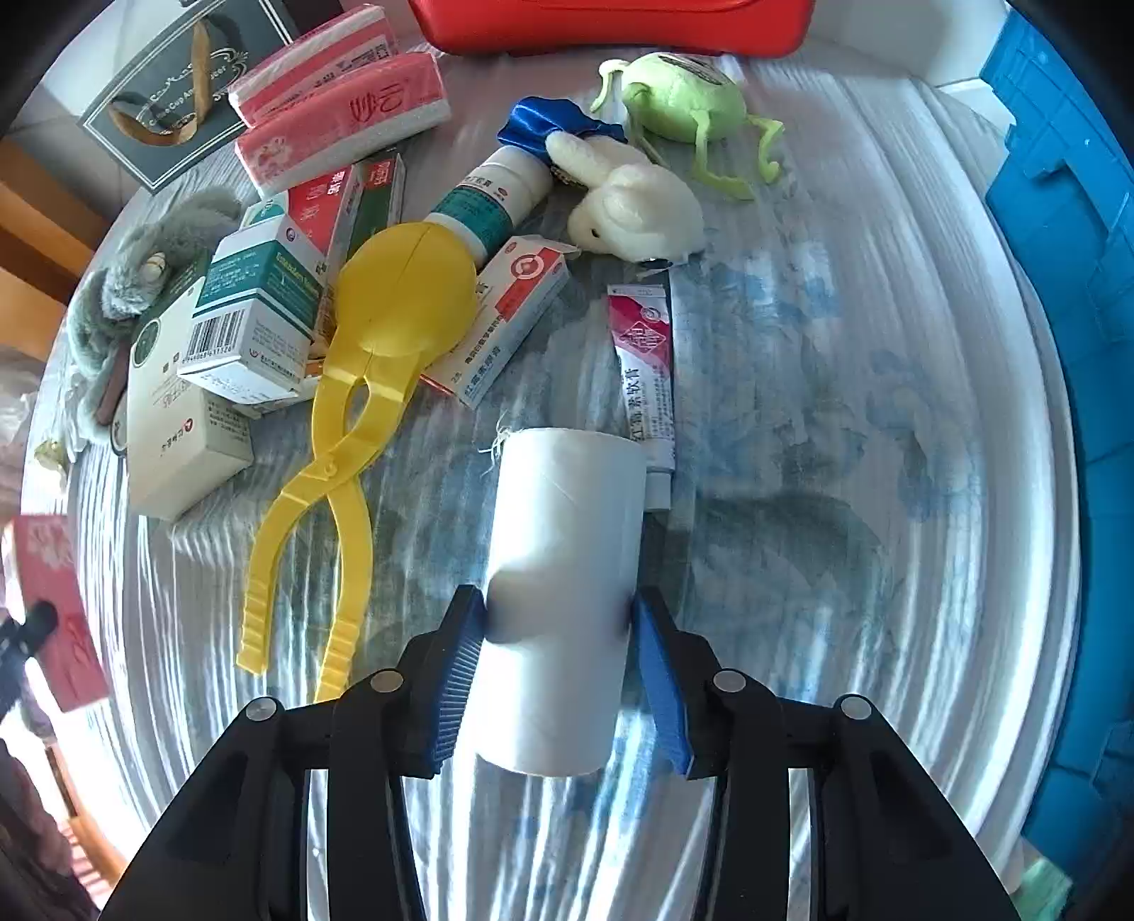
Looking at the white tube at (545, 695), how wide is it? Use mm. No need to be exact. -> Around 38 mm.
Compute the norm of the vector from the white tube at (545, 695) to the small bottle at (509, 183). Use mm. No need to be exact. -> Around 180 mm.
